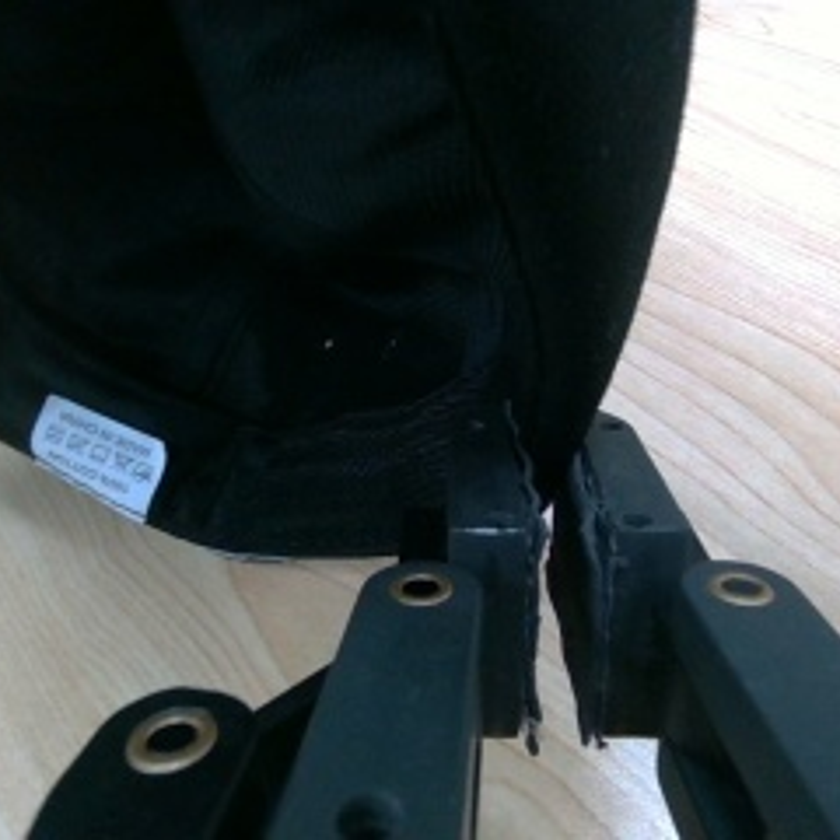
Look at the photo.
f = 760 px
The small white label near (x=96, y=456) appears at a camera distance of 166mm.
